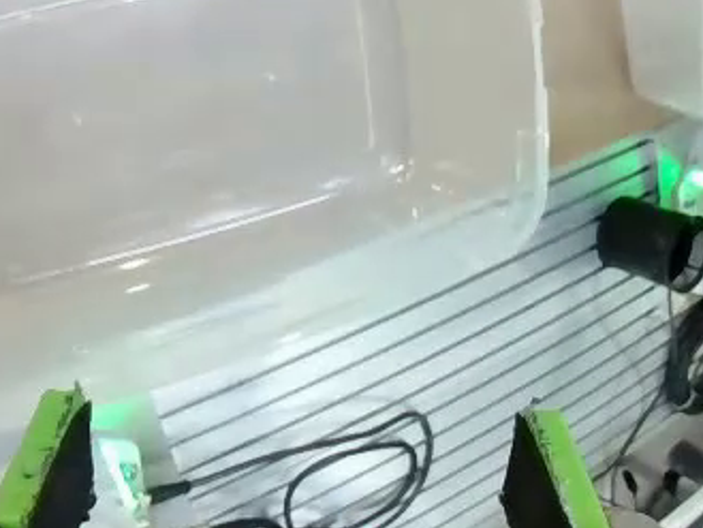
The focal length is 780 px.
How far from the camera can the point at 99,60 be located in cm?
39.1

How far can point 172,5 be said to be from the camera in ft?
1.335

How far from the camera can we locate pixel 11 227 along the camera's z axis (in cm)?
38.1

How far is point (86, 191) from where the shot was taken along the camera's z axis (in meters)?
0.403

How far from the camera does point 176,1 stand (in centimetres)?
40.8

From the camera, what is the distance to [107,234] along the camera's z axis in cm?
41.5

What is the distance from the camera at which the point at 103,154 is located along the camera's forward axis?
404mm

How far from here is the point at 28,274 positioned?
1.284 ft

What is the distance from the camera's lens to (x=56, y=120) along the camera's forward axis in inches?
15.12
